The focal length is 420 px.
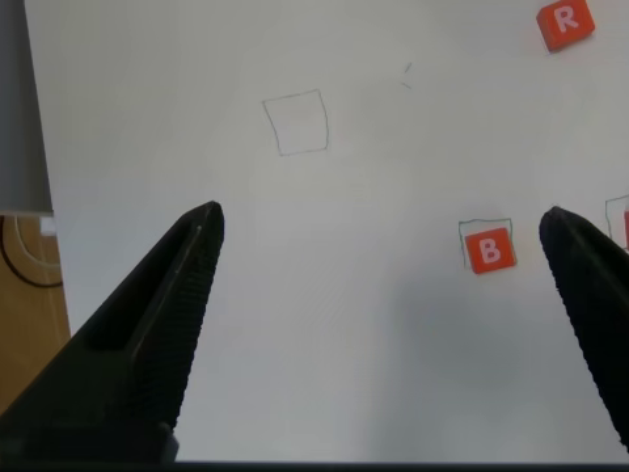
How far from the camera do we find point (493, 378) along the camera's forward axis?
0.321 meters

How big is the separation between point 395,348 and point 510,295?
9.9cm

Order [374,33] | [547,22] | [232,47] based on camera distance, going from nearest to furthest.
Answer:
[547,22], [374,33], [232,47]

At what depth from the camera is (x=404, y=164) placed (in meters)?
0.333

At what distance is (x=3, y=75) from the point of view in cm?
42.7

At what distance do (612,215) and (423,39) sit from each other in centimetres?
19.7

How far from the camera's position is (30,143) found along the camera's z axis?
45.1 centimetres

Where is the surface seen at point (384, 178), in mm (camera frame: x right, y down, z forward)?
(57, -46, 337)

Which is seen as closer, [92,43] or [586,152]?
[586,152]

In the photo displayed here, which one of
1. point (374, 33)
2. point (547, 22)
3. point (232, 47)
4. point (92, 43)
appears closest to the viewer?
point (547, 22)

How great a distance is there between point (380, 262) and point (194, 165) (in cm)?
18.0

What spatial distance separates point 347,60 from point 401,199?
0.121 m

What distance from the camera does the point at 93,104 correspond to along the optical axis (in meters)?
0.393

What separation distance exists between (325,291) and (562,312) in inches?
7.28

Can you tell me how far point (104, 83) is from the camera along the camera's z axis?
391 millimetres

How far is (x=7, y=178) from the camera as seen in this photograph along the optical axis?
0.426 m

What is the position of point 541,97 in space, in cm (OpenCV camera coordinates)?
(17.3, -10.5, 30.8)

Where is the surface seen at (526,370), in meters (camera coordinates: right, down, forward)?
(0.164, 0.104, 0.315)

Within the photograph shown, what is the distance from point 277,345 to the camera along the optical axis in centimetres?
36.0

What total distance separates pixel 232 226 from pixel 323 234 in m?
0.079

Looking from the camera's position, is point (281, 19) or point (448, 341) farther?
point (281, 19)

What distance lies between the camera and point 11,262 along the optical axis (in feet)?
4.263
